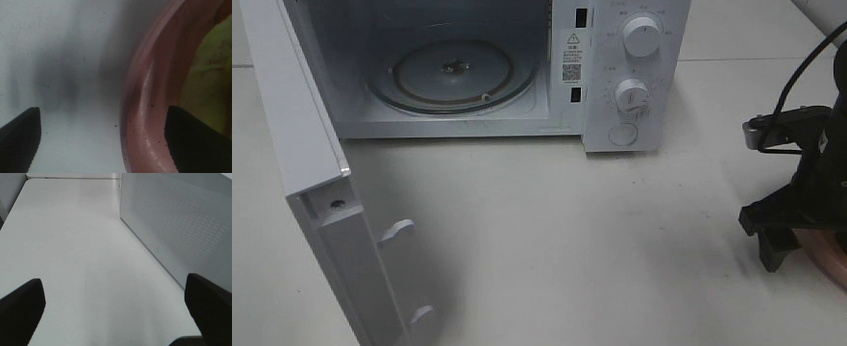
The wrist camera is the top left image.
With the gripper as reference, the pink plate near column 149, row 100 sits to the right.
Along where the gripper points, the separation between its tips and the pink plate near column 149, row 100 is 15 mm.
